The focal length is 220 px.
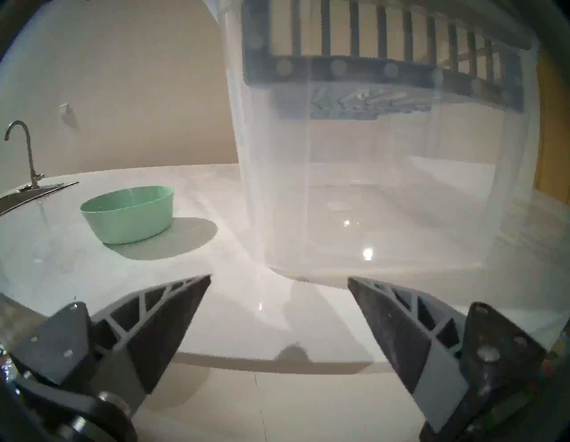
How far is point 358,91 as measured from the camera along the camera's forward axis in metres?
0.126

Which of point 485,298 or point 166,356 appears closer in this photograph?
point 166,356

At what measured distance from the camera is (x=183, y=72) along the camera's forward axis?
1.005 m

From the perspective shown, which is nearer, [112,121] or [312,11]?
[312,11]

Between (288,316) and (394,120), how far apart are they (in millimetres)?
148

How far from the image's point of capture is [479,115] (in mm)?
127

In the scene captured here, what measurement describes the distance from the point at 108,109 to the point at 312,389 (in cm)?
156.3

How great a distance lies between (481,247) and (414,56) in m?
0.181

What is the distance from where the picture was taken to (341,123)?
0.135 metres

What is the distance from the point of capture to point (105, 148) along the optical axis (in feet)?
3.744

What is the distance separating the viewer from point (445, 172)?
0.484 feet

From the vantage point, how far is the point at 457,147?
5.46 inches

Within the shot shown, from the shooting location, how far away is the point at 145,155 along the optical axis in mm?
1162

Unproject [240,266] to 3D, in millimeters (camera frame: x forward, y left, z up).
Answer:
(199, 38, -44)

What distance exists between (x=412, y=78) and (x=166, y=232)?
29.6 centimetres

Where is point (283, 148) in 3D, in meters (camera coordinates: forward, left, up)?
(0.141, -0.001, 0.046)

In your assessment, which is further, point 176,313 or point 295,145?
point 295,145
